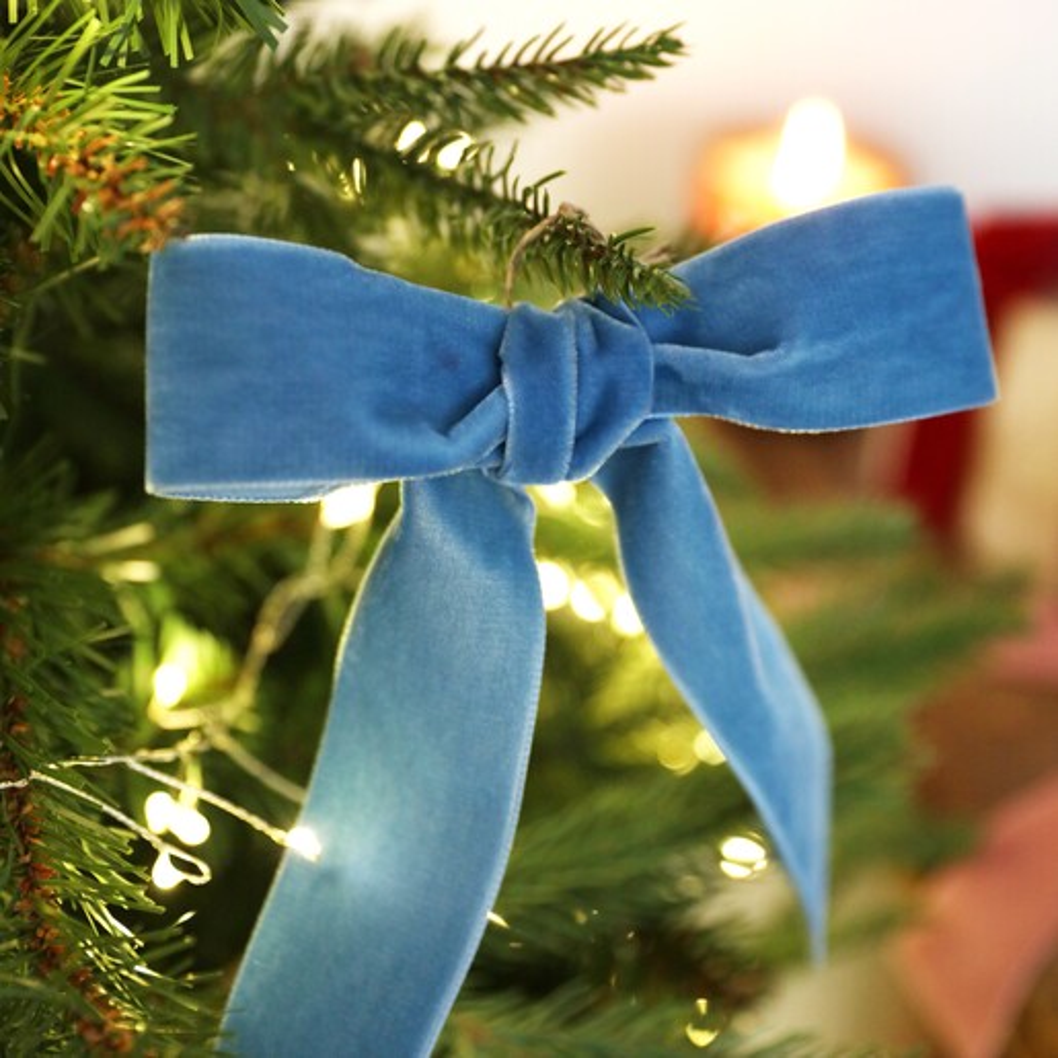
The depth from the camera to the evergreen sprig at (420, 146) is 27.7 centimeters.
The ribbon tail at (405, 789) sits 26.7 centimeters from the camera.
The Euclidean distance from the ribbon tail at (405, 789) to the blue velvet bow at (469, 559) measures 3.4 centimeters.
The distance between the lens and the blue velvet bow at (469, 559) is 26.0 centimeters.
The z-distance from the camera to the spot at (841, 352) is 26.5 centimeters.
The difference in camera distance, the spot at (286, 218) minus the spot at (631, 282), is 7.6 centimeters.
